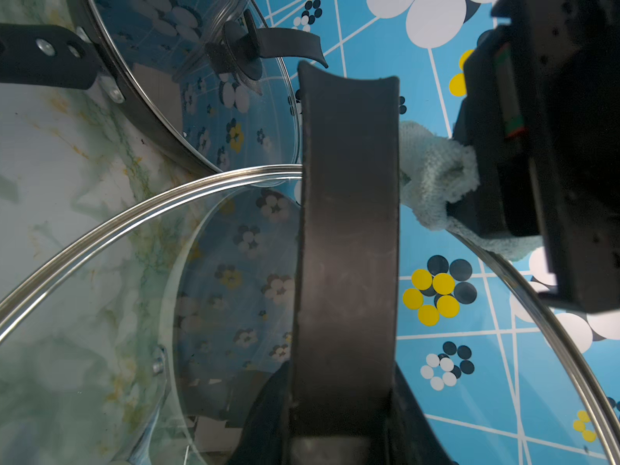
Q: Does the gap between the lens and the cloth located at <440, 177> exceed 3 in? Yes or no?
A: yes
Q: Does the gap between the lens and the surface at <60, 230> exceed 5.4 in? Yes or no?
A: yes
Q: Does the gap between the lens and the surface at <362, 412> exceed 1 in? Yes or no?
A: yes
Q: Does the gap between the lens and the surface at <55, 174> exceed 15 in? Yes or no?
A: no
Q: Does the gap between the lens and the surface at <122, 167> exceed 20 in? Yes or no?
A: no
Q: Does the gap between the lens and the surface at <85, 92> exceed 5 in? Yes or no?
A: yes
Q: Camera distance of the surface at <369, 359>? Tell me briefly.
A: 3.0 in or so.
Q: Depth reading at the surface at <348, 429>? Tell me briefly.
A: It's about 3.0 in away.
